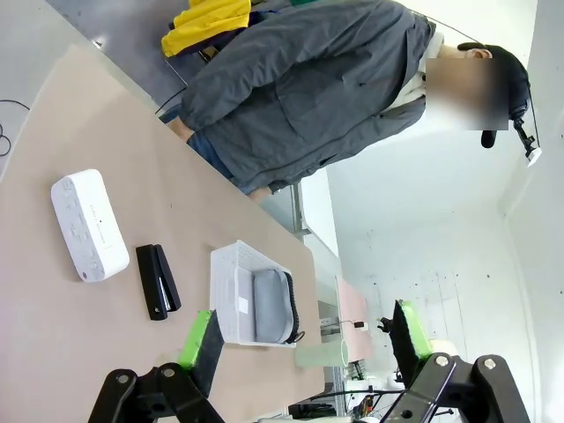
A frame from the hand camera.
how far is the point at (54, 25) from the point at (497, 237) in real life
461 cm
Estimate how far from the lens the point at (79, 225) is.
33 cm
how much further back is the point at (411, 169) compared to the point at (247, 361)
243 cm
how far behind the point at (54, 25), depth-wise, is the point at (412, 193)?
236 cm
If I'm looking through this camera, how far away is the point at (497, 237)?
335 cm
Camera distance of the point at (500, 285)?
311 cm
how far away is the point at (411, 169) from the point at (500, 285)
180 cm
